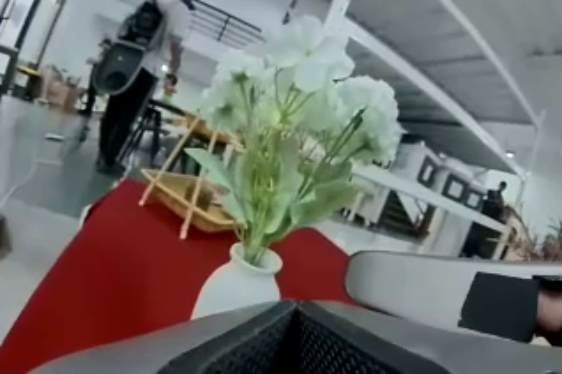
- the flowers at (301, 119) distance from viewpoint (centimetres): 16.8
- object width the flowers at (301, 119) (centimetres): 12.4
